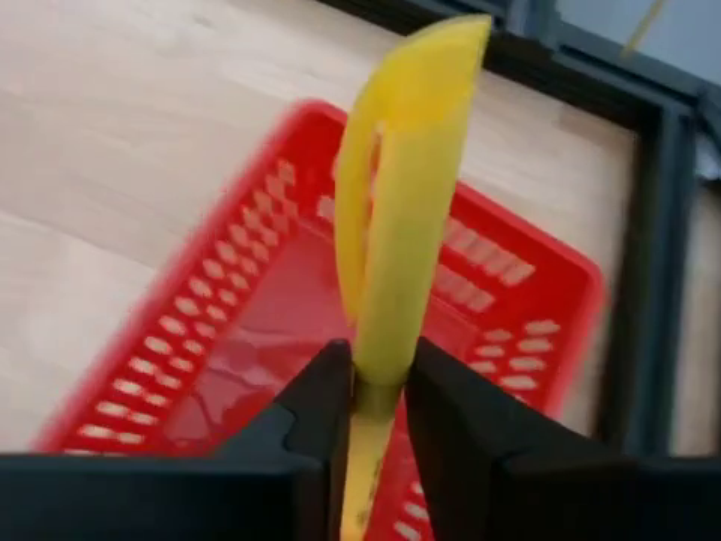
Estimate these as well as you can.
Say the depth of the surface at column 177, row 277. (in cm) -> 14.0 centimetres
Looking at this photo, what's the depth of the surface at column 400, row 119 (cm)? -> 6.9 centimetres
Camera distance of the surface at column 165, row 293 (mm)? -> 138 millimetres
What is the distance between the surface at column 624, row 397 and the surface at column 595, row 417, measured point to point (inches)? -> 0.5 inches
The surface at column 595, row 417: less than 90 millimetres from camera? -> No
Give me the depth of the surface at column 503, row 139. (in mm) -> 237 millimetres
